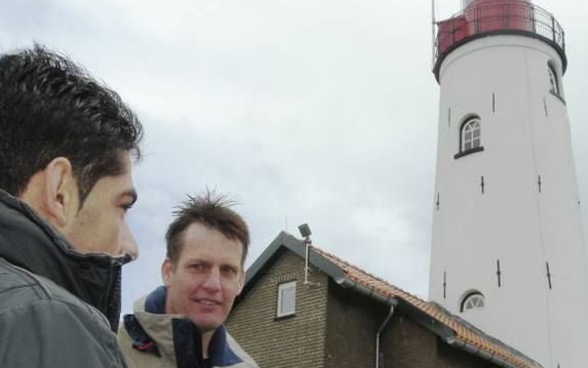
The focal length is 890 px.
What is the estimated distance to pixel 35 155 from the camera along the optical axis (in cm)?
212

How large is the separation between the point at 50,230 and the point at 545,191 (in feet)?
67.2

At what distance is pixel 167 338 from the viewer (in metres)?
4.23

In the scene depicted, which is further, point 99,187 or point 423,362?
point 423,362

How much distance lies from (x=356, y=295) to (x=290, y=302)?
1.36 meters

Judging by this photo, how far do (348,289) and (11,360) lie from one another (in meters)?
16.7

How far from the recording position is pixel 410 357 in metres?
18.0

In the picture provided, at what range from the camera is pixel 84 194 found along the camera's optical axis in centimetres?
223

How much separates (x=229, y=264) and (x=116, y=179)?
258 centimetres

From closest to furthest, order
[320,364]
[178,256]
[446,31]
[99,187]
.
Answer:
[99,187] → [178,256] → [320,364] → [446,31]

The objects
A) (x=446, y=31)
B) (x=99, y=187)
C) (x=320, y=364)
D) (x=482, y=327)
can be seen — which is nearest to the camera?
(x=99, y=187)

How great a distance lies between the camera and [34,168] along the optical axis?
2101 millimetres

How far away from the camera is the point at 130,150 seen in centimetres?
240

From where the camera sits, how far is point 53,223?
2.14 meters

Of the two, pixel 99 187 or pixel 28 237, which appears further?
pixel 99 187

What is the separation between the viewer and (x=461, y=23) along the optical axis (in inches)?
989

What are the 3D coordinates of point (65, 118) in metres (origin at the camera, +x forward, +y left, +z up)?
(2.18, 0.54, 0.16)

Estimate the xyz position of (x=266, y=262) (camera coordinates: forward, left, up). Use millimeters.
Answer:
(18907, 572, -1664)

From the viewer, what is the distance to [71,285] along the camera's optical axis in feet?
6.40

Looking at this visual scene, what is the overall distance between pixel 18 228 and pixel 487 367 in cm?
1819

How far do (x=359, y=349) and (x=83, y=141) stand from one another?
16.3 m

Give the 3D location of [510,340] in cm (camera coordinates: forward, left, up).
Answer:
(1995, -493, -359)

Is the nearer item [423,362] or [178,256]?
[178,256]
